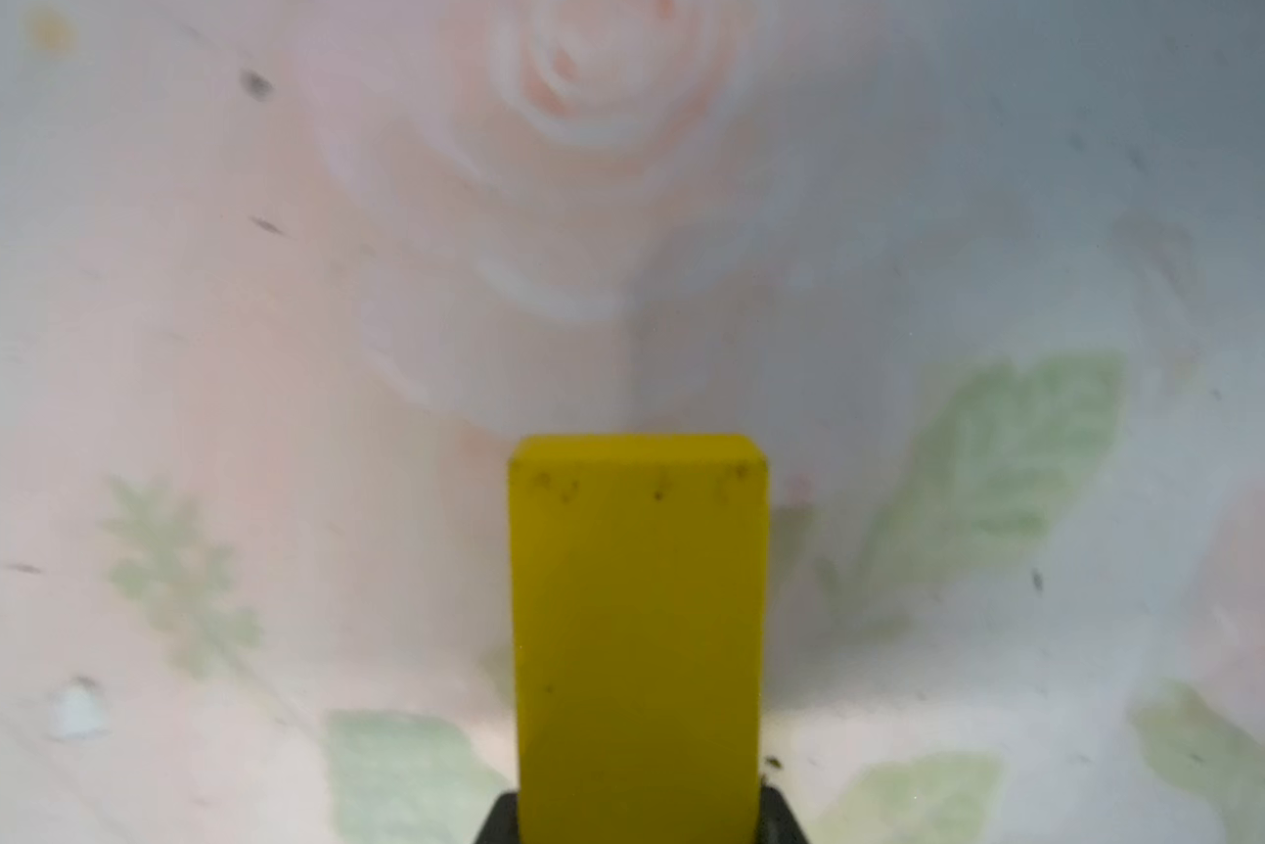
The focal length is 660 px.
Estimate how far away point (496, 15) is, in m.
0.10
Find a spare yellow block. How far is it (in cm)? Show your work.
Position in the image: (637, 644)
Edges: (517, 720), (759, 720)
Size in pixels = 759 - 517 = 242 px
Physical size ≈ 2.9 cm
Distance = focal length · physical size / size in pixels = 660 · 2.9 / 242 = 7.9 cm
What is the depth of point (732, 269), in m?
0.11
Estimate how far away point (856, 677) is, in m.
0.12
